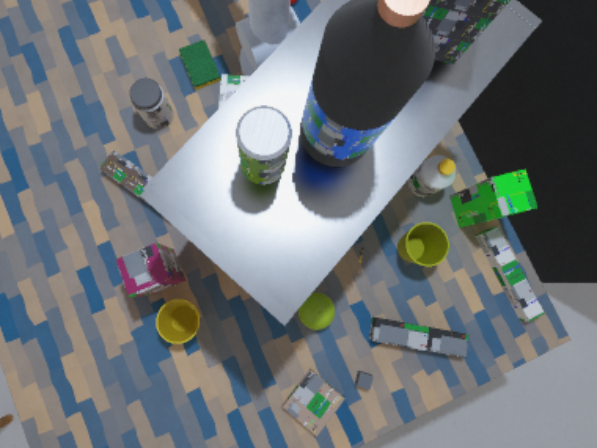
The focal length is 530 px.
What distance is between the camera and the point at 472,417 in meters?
1.845

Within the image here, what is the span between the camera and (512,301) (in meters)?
1.137

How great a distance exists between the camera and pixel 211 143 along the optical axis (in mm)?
621

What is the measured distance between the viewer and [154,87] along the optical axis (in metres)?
1.001

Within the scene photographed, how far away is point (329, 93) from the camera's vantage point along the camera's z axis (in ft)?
1.407

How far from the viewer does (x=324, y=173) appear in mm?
627

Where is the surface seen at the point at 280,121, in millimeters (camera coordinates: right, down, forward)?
(-17, -96, 492)

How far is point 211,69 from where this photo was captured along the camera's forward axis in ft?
3.723

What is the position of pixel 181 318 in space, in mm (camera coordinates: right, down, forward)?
(-237, 189, 1098)

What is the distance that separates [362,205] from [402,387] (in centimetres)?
62.1

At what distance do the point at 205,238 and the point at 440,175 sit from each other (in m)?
0.578

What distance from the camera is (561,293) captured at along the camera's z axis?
191.2 centimetres

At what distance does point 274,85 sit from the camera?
63.4 cm

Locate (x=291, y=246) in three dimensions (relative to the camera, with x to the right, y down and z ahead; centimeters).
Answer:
(-0.8, 2.4, 61.6)
